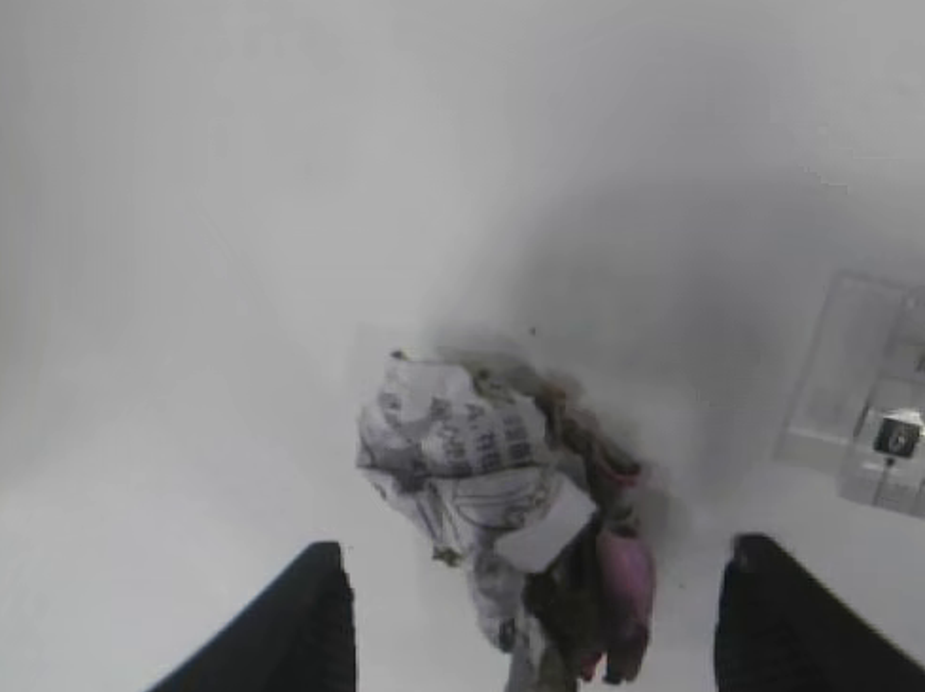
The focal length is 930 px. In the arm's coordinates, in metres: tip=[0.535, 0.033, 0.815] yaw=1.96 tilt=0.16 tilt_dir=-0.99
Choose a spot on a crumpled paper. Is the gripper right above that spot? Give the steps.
Crumpled paper: at (507, 549)
Spot straight below the gripper: (529, 565)
Error right in the image ≈ -0.003 m
Error up in the image ≈ 0.003 m
Image right, in the arm's axes = (cos(yaw), sin(yaw)) = (cos(1.96), sin(1.96)) = (-0.379, 0.925)
Image up, in the arm's axes = (-sin(yaw), cos(yaw)) = (-0.925, -0.379)
Move = error right * image right + error up * image up = -0.003 * (-0.379, 0.925) + 0.003 * (-0.925, -0.379) = (-0.002, -0.004) m
Goal = tip + move = (0.535, 0.033) + (-0.002, -0.004) = (0.533, 0.029) m
Length of the move = sqrt((-0.002)^2 + (-0.004)^2) = 0.004 m
Lined up (within 0.02 m)? 0.004 < 0.02, so yes
